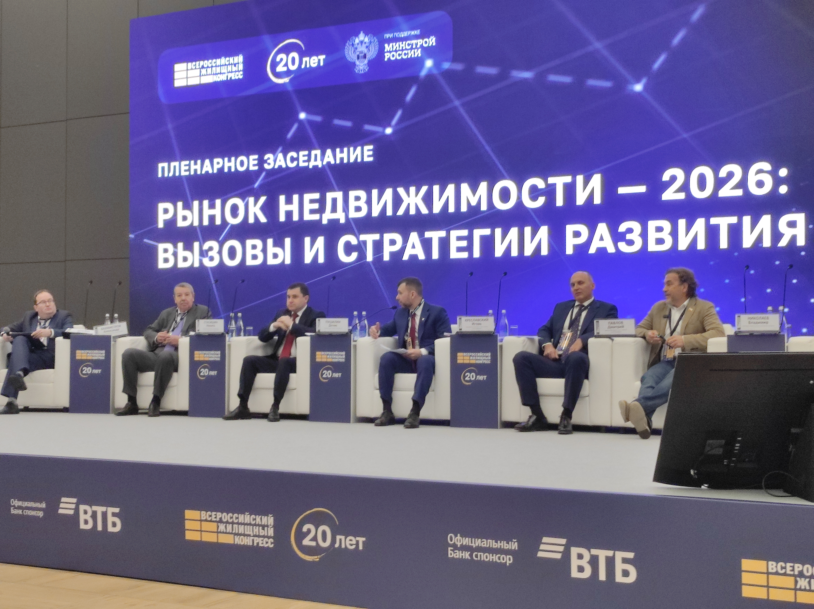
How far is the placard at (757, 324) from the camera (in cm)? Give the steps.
Edge pixels: (735, 323), (780, 323)
Real span ~ 31.7 cm
Apparent span = 780 - 735 = 45 px
Focal length ~ 590 px
Depth = focal length * real span / apparent span = 590 * 31.7 / 45 = 415.6 cm
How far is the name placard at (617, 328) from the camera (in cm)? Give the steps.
Edge pixels: (594, 328), (635, 328)
Real span ~ 29.3 cm
Apparent span = 635 - 594 = 41 px
Depth = focal length * real span / apparent span = 590 * 29.3 / 41 = 421.6 cm
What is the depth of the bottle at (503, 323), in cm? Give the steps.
Edge pixels: (502, 309), (502, 338)
Real span ~ 23.7 cm
Apparent span = 338 - 309 = 29 px
Depth = focal length * real span / apparent span = 590 * 23.7 / 29 = 482.2 cm
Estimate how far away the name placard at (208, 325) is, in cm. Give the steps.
Edge pixels: (195, 326), (224, 326)
Real span ~ 25.9 cm
Apparent span = 224 - 195 = 29 px
Depth = focal length * real span / apparent span = 590 * 25.9 / 29 = 526.9 cm
